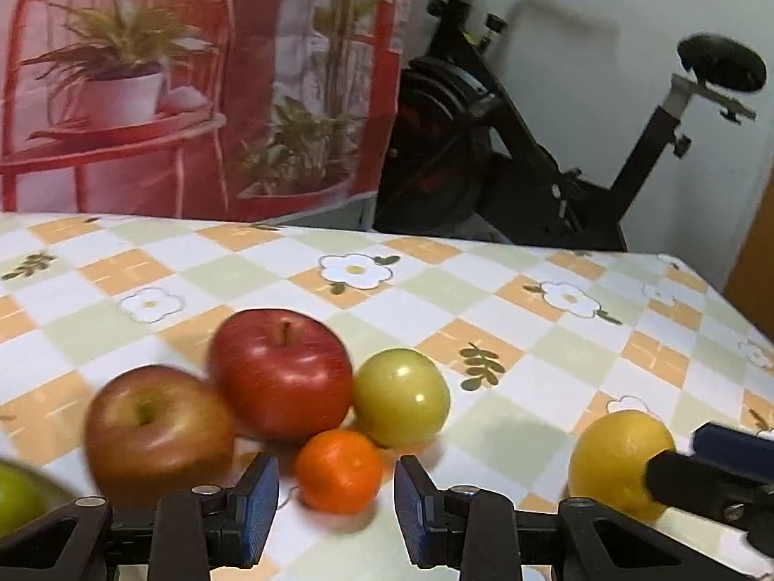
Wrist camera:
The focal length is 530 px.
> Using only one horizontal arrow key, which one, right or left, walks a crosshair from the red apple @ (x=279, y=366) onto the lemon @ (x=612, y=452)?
right
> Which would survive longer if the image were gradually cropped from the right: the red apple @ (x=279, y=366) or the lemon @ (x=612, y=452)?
the red apple
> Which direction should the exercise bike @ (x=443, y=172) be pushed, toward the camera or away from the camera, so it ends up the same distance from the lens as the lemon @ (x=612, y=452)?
toward the camera
